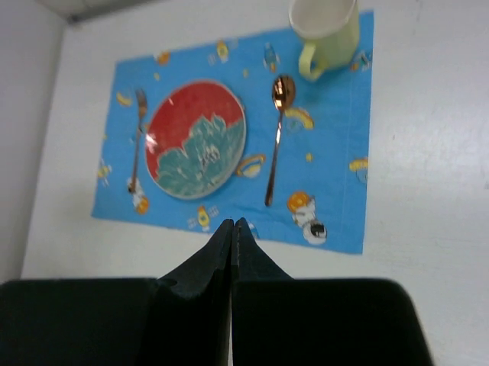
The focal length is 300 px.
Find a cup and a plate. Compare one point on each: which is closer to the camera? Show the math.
Cup: at (326, 24), depth ≈ 36.8 cm
Plate: at (195, 136), depth ≈ 55.0 cm
Compare the depths: 36.8 < 55.0
Answer: cup
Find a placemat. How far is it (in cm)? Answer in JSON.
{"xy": [316, 211], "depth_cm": 44.3}
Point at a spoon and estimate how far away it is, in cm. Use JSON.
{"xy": [284, 85], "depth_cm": 47.9}
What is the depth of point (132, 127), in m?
0.637
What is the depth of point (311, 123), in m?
0.464
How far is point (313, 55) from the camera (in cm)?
39.2
